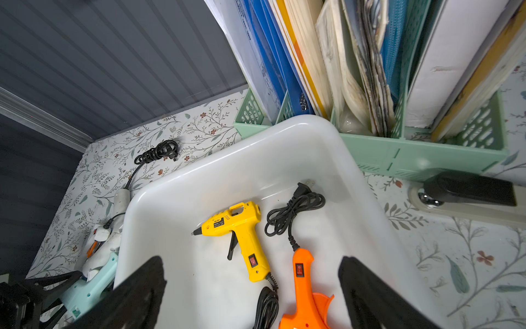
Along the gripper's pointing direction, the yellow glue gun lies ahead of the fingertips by 17.1 cm.
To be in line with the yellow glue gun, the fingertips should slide 3.6 cm to the left.
